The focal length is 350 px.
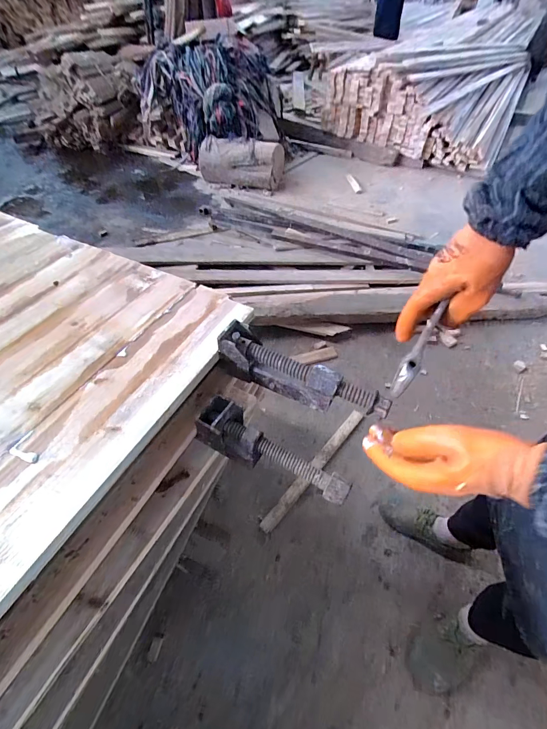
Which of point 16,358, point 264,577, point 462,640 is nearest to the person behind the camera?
point 16,358

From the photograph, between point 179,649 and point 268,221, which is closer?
point 179,649

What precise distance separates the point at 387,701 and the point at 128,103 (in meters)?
3.018

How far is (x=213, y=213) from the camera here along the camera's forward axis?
6.386 ft

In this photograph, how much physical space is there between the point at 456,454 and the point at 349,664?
0.729 m

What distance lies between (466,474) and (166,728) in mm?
832

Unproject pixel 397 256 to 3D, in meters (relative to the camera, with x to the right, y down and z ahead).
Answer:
(0.570, -0.496, 1.631)

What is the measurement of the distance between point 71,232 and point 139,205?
15.84 inches

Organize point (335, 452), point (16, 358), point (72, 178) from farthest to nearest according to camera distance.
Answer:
1. point (72, 178)
2. point (335, 452)
3. point (16, 358)

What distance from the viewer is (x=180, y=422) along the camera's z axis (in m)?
0.454

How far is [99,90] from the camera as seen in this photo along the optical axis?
215.9cm

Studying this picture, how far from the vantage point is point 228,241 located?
1781 mm

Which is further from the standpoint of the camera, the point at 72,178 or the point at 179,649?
the point at 72,178

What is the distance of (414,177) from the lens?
8.029ft

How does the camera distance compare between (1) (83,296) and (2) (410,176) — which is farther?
(2) (410,176)

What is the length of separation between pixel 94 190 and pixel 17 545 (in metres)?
2.395

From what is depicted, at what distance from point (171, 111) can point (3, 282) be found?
2.216 metres

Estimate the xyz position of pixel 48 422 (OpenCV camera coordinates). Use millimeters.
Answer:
(-243, 63, 383)

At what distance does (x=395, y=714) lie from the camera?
2.353 ft

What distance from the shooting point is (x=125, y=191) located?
2173 millimetres

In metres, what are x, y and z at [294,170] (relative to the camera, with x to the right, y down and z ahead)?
(0.146, -1.320, 2.417)

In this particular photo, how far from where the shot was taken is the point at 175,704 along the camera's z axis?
0.729 meters

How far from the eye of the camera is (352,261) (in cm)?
165.3
